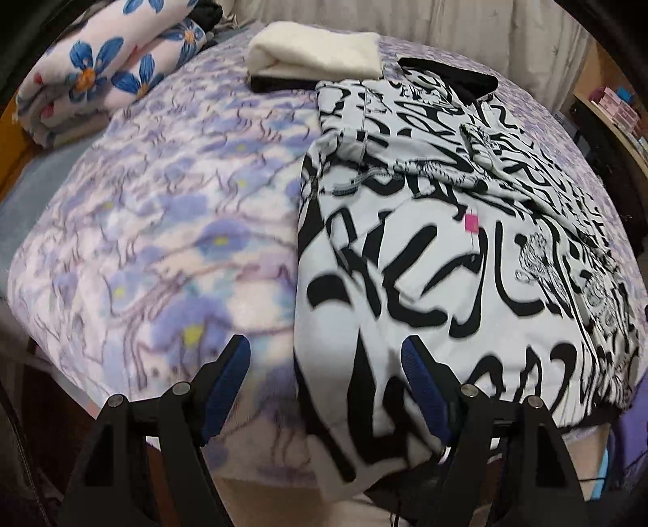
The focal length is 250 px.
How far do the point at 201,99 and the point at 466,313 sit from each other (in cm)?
51.6

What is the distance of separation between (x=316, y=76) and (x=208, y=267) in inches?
16.25

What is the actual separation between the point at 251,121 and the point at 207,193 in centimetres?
15.1

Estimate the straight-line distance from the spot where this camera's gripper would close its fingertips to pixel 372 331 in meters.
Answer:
0.028

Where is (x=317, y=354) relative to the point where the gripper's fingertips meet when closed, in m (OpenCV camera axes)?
(-0.002, 0.006, -0.006)

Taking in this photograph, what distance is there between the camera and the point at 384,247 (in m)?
0.175

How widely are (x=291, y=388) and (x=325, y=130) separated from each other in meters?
0.266

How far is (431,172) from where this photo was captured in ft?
0.774

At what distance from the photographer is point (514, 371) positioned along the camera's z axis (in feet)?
0.438

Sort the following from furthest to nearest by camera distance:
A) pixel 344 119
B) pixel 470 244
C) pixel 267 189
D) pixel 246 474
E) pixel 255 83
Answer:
pixel 255 83 → pixel 344 119 → pixel 267 189 → pixel 470 244 → pixel 246 474

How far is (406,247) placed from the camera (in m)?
0.175

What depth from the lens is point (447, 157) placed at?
0.842 ft

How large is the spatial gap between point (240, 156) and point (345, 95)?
19.0 centimetres

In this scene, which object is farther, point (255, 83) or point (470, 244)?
point (255, 83)

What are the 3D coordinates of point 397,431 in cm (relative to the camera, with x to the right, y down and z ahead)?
(4.0, 8.4, 11.1)

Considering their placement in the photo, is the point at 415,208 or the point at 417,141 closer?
the point at 415,208

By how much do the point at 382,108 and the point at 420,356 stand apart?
0.342 m

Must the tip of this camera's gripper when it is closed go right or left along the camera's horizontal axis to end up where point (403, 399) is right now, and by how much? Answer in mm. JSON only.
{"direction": "right", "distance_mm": 44}

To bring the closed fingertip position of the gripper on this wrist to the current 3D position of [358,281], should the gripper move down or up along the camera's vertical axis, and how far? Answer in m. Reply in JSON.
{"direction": "up", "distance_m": 0.030}

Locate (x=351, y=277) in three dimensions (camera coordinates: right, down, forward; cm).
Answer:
(1.7, 0.2, 14.8)

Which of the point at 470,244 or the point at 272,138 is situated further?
the point at 272,138

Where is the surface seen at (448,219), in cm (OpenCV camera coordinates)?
(11.2, -4.9, 19.8)

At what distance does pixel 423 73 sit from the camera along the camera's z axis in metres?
0.413

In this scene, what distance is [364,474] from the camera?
0.330 ft

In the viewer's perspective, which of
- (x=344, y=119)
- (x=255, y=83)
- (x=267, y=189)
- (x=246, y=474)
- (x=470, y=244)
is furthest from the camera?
(x=255, y=83)

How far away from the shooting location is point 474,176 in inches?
10.20

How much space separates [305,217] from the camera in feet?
0.518
